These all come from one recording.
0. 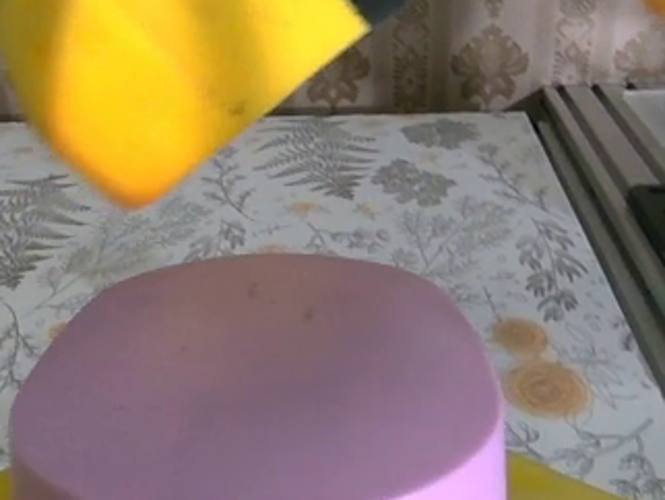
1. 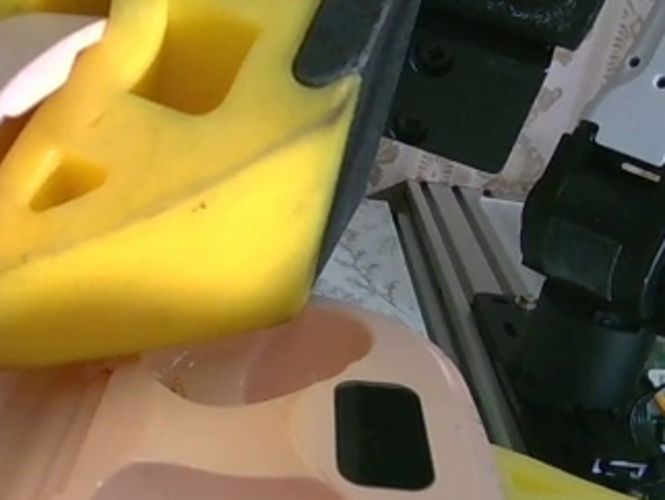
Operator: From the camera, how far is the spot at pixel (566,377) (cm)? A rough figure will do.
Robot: 44
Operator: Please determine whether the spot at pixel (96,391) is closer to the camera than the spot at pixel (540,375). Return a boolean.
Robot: True
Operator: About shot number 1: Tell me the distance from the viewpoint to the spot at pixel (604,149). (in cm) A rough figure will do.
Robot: 39
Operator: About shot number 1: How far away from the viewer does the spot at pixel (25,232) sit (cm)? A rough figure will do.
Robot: 6
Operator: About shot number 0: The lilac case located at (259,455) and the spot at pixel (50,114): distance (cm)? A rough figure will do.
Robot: 5
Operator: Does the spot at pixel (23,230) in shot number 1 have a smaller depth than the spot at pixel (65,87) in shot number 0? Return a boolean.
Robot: True
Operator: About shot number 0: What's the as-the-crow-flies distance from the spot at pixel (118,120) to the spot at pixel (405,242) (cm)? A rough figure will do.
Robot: 43
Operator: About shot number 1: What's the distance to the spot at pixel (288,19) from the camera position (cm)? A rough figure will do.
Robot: 7
